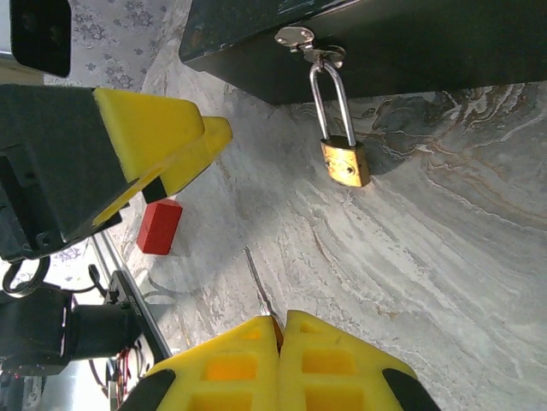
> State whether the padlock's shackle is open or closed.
Closed
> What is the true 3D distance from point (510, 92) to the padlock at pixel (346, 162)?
Approximately 8.3 cm.
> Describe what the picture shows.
A brass padlock hangs from a dark box on a grey marble-patterned surface, with a red block and yellow-and-black robot grippers nearby.
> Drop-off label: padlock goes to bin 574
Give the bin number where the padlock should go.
Bin 574
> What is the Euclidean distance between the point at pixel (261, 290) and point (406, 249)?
Straight line: 11.7 cm.
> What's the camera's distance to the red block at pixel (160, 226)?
I'd estimate 36.9 cm.
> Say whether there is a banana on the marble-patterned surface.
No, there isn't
